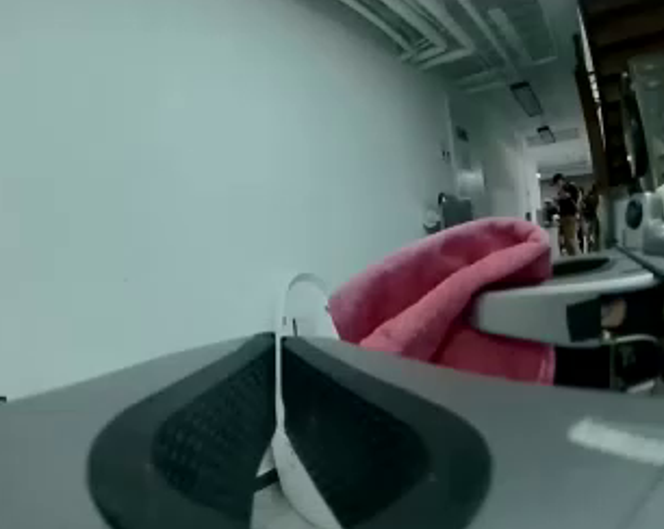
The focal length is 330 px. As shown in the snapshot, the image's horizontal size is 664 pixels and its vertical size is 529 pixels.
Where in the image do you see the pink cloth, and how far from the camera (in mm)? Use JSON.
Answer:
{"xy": [450, 295], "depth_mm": 184}

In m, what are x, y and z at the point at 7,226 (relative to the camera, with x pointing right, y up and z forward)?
(-0.937, 0.050, 0.679)

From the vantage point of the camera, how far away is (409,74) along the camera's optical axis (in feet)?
7.767

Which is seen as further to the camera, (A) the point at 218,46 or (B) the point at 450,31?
(B) the point at 450,31

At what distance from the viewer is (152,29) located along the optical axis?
2.976ft

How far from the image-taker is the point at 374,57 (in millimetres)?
2011

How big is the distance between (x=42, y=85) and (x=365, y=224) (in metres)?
1.688

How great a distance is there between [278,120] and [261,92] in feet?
0.519

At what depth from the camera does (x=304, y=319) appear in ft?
4.841

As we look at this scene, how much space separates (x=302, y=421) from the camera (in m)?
0.106

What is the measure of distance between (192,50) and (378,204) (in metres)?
1.374

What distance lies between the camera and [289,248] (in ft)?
4.898

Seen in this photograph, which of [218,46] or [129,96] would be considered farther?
[218,46]

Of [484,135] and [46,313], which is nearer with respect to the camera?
[46,313]

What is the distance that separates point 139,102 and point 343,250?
1.223 m

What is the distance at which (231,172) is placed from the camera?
4.062 ft

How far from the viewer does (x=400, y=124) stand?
2.225 meters

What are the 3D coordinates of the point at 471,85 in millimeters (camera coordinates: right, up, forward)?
(1511, 1733, 2972)
